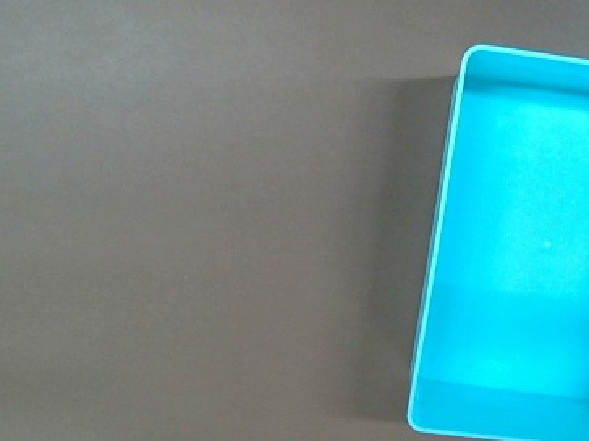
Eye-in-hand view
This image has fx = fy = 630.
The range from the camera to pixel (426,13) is 57.8 centimeters.
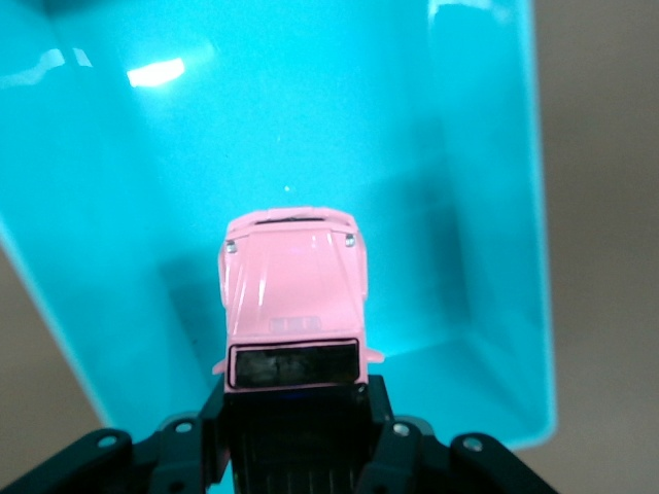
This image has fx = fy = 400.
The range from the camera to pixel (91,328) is 21.1 centimeters.
